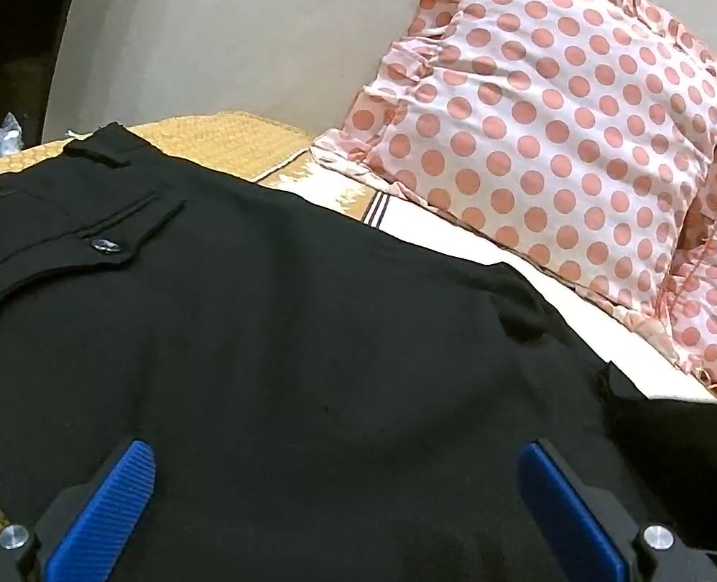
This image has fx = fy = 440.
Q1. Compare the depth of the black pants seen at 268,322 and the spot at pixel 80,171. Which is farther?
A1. The spot at pixel 80,171

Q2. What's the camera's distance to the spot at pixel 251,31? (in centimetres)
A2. 55.6 cm

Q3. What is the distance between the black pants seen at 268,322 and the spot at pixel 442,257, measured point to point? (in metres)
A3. 0.148 m

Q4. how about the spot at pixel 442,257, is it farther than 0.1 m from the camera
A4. Yes

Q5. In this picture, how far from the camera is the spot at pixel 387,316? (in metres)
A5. 0.188 m

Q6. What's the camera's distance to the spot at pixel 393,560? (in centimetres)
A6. 10.2 cm

